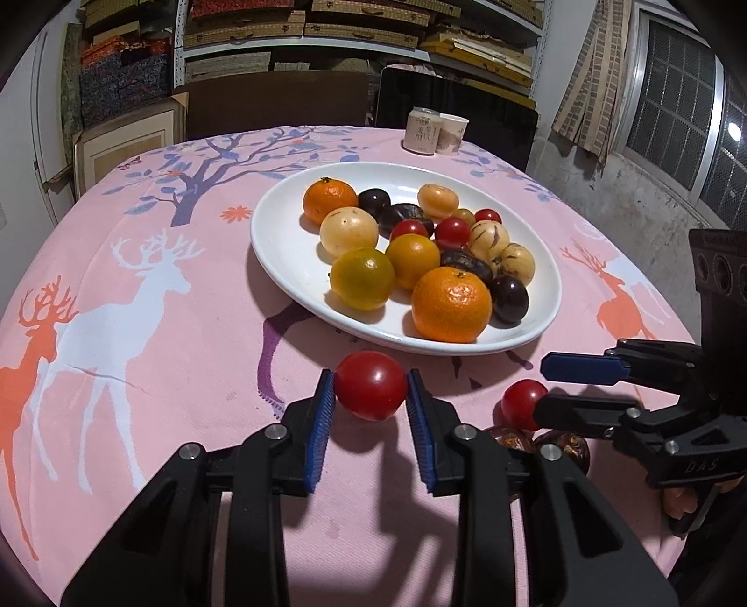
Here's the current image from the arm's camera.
**Scanning this photo from bottom to top, which of the red tomato at (369,380) or the paper cup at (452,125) do you reach last?**
the paper cup

**Were both items moved onto the same ray from the camera without changing their distances, which would be the occluder, the red tomato at (369,380) or the paper cup?**
the red tomato

**With two side-by-side cameras at this spot, which would have the smaller pixel offset between views: the red tomato at (369,380) or the paper cup?**
the paper cup

